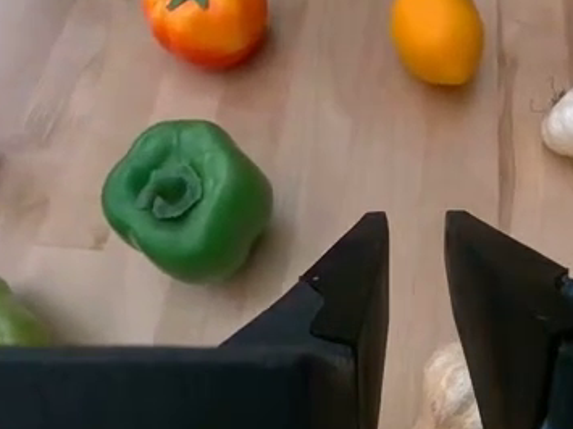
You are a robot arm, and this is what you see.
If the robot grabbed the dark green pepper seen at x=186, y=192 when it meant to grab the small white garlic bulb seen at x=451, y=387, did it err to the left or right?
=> left
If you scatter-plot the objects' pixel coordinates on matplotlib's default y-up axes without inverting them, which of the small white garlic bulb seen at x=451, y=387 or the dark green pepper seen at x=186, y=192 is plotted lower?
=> the dark green pepper
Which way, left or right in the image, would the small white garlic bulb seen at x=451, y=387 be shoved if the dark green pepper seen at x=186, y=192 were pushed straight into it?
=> right
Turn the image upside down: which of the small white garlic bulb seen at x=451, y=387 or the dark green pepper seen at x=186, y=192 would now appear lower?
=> the dark green pepper
